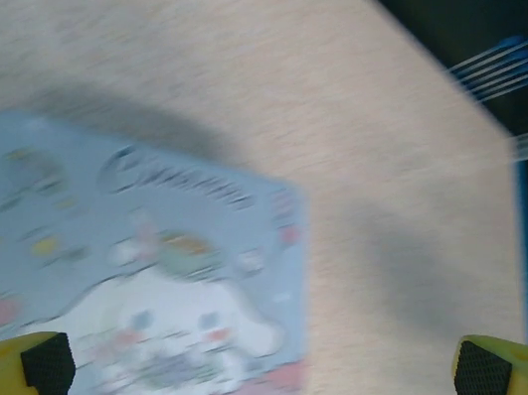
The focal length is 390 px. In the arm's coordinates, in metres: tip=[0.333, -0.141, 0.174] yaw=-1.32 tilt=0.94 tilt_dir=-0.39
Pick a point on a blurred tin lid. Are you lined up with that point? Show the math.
Blurred tin lid: pixel (135, 262)
Going straight down, the gripper lands at: (121, 332)
Gap right in the image ≈ 0.004 m
Gap up in the image ≈ 0.030 m
Image right, in the arm's axes = (cos(yaw), sin(yaw)) = (cos(-1.32), sin(-1.32)) = (0.248, -0.969)
Image up, in the arm's axes = (-sin(yaw), cos(yaw)) = (0.969, 0.248)
Move = gap right * image right + gap up * image up = 0.004 * (0.248, -0.969) + 0.030 * (0.969, 0.248) = (0.030, 0.004) m
New position = tip + move = (0.333, -0.141) + (0.030, 0.004) = (0.363, -0.137) m
Distance to move = sqrt(0.030^2 + 0.004^2) = 0.030 m
Lined up (within 0.02 m)? 0.030 >= 0.02, so no
